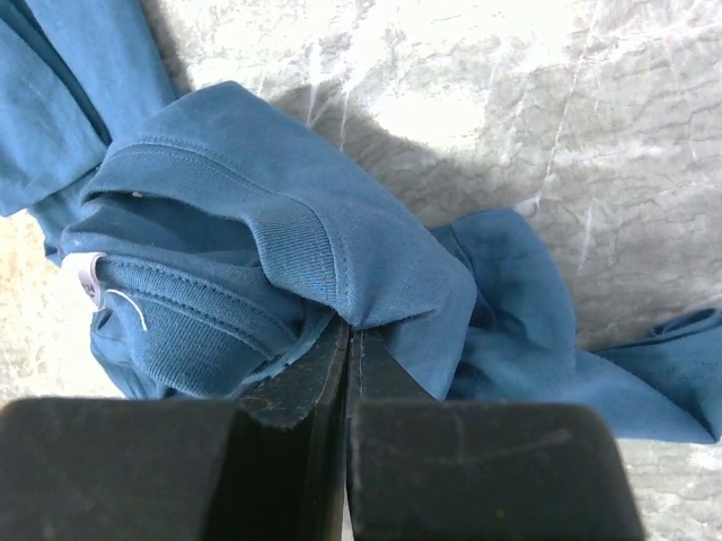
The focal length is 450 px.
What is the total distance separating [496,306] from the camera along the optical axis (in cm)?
18.7

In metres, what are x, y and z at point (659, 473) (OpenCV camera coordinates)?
(0.133, 0.094, 0.201)

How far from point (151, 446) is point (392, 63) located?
0.201m

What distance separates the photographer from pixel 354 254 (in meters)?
0.132

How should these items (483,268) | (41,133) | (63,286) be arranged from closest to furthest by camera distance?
(483,268)
(41,133)
(63,286)

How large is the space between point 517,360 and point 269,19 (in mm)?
199

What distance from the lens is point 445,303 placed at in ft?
0.476

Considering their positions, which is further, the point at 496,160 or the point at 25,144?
the point at 25,144

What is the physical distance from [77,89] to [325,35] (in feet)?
0.597

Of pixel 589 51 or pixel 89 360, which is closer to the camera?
pixel 589 51

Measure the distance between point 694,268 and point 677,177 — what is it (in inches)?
1.45

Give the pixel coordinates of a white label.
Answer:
(85, 277)

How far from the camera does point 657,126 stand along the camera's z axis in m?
0.165

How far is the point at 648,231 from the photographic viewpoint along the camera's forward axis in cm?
17.6

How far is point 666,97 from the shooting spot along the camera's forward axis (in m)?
0.161

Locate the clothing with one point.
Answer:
(371, 253)

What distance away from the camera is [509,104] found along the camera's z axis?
0.185 metres

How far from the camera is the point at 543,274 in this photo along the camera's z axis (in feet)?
0.580

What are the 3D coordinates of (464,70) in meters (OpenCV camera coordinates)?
(0.040, -0.085, 0.189)
